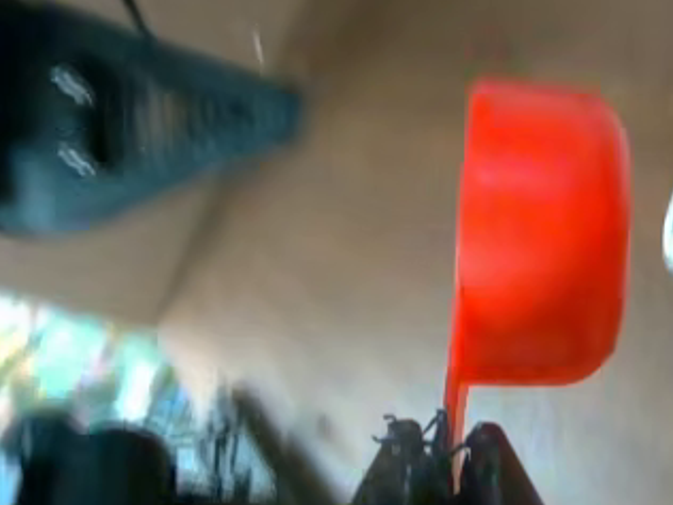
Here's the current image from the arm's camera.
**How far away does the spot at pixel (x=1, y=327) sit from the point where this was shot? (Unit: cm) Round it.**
Roughly 240 centimeters

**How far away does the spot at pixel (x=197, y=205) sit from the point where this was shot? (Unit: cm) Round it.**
Roughly 97 centimeters

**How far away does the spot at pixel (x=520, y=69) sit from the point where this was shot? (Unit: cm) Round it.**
Roughly 44 centimeters

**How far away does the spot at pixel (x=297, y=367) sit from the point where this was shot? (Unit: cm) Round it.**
Roughly 57 centimeters

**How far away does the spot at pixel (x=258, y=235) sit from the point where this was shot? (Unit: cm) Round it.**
Roughly 75 centimeters

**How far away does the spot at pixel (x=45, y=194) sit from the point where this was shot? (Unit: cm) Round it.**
Roughly 21 centimeters

